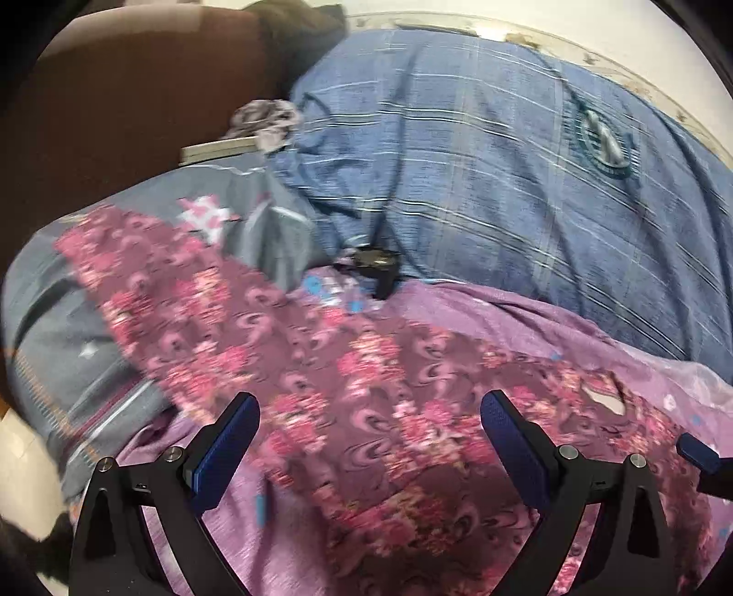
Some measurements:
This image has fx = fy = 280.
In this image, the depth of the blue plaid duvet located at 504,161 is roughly 13 in.
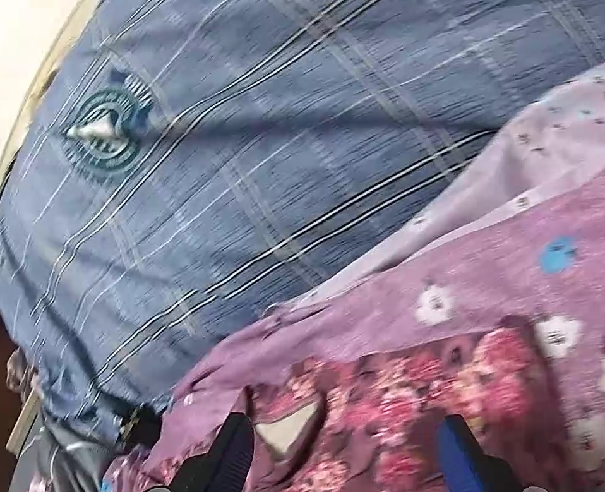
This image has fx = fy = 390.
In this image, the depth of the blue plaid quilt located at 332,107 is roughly 11 in.
